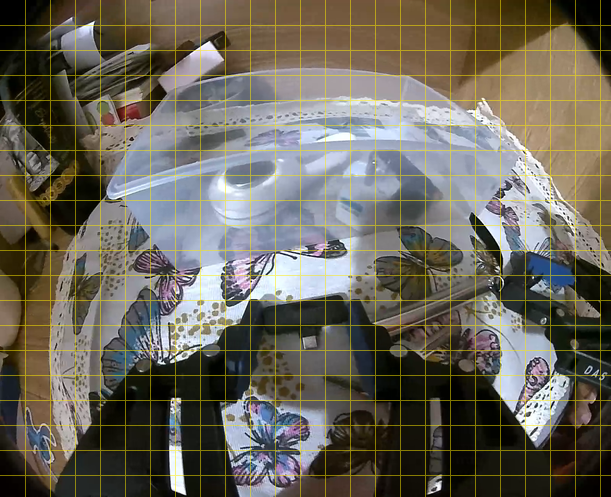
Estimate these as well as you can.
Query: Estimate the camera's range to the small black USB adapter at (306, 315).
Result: about 11.5 centimeters
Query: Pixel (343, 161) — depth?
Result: about 9.7 centimeters
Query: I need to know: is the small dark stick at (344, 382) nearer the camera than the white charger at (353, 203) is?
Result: yes
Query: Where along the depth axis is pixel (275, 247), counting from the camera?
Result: about 14.0 centimeters
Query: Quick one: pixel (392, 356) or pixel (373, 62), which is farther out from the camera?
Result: pixel (373, 62)
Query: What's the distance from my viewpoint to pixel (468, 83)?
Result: about 28.4 centimeters
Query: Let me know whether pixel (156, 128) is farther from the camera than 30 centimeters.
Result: no
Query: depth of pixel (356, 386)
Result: about 10.2 centimeters
